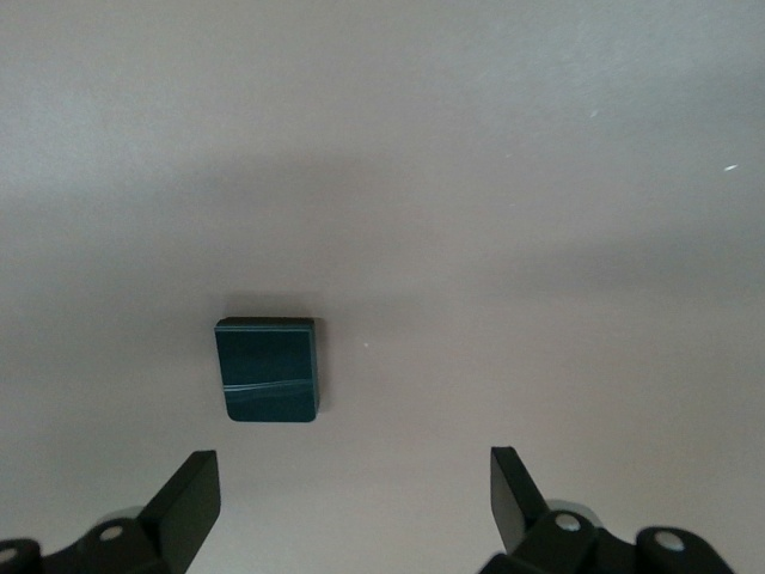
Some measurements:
the phone width across (m): 0.071
